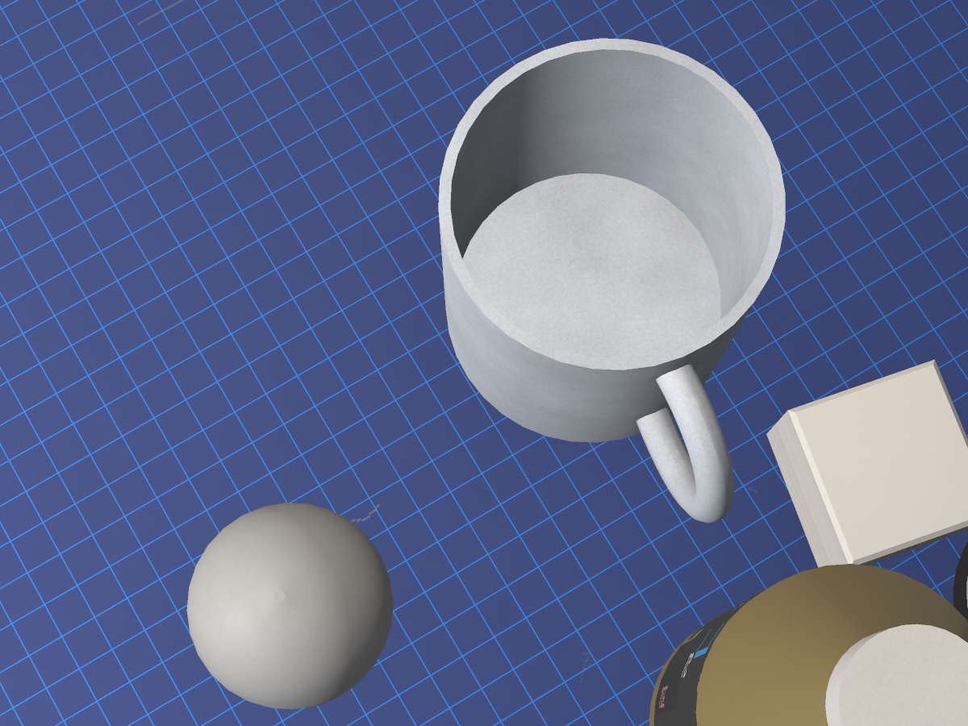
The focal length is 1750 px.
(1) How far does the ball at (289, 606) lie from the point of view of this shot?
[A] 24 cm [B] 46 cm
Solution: [B] 46 cm
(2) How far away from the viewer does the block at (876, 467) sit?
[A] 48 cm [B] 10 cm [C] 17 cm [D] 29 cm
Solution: [A] 48 cm
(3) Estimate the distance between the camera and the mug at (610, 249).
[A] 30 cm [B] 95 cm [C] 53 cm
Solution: [C] 53 cm
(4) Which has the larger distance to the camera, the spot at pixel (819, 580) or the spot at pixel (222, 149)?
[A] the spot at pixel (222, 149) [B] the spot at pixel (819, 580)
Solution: [A] the spot at pixel (222, 149)
